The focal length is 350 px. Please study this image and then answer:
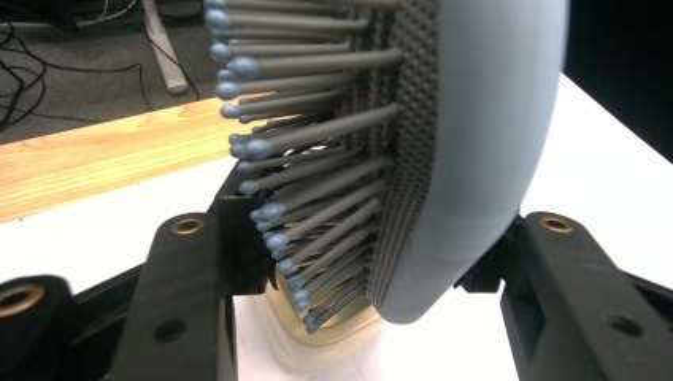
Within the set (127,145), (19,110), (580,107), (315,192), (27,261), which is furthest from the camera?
(19,110)

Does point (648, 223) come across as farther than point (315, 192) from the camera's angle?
Yes

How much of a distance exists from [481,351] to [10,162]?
0.411 meters

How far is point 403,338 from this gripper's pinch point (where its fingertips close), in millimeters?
180

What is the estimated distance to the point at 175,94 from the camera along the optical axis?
124.3cm

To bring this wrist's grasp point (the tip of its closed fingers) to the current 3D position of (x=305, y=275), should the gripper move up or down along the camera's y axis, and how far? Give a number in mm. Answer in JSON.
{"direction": "down", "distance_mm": 25}

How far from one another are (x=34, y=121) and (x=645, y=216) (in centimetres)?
151.9

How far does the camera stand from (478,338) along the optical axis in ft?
0.823

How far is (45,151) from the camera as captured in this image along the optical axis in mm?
304

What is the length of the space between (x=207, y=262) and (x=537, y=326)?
0.231ft

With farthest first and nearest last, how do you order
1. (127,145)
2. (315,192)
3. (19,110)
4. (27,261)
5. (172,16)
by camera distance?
(172,16) → (19,110) → (127,145) → (27,261) → (315,192)

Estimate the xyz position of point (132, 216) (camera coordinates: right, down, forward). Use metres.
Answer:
(-0.157, 0.020, 0.263)

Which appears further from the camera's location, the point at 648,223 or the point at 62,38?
the point at 62,38

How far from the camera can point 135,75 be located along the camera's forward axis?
4.191ft

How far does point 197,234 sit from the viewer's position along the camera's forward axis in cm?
7.6

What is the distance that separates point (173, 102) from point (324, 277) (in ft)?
4.341

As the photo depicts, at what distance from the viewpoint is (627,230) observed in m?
0.329

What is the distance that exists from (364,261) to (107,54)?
1.611m

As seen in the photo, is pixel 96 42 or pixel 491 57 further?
pixel 96 42

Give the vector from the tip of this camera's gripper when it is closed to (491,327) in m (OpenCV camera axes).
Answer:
(0.111, 0.107, 0.149)

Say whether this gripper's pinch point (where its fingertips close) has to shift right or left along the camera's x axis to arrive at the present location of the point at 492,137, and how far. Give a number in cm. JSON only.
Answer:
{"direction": "right", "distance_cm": 1.8}

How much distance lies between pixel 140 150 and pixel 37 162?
81 millimetres

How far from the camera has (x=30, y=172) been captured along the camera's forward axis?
291 millimetres

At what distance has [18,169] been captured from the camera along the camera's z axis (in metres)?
0.291

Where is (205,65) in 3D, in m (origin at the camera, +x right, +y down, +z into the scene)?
(-0.523, -0.498, 1.367)

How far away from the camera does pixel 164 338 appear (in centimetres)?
5.4

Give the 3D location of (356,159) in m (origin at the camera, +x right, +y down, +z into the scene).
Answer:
(0.004, -0.007, 0.072)
